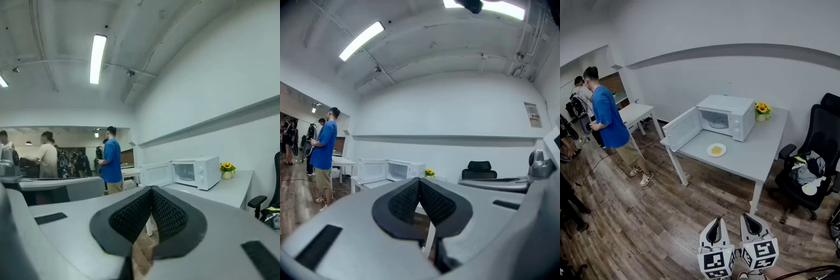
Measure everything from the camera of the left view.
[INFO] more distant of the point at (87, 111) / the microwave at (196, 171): the point at (87, 111)
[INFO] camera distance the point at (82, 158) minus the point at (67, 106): 1.18 m
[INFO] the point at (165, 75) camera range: 1.93 m
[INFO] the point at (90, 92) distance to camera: 3.03 m
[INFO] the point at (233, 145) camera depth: 0.91 m
